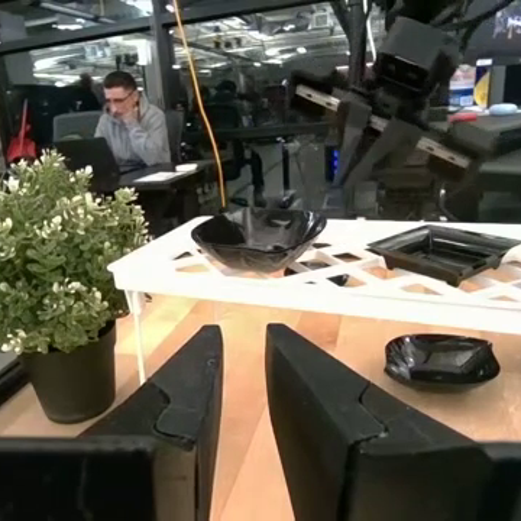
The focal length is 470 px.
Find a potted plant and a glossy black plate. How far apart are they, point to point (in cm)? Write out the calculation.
Potted plant: at (19, 294), depth ≈ 31.1 cm
Glossy black plate: at (440, 362), depth ≈ 38.8 cm
Difference across the image ≈ 32.6 cm
Depth difference = 38.8 − 31.1 = 7.7 cm
Straight-line distance = √(difference across the image² + depth difference²) = √(32.6² + 7.7²) = 33.5 cm
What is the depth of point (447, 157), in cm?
42.0
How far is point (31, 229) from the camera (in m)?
0.311
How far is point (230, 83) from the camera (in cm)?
349.4
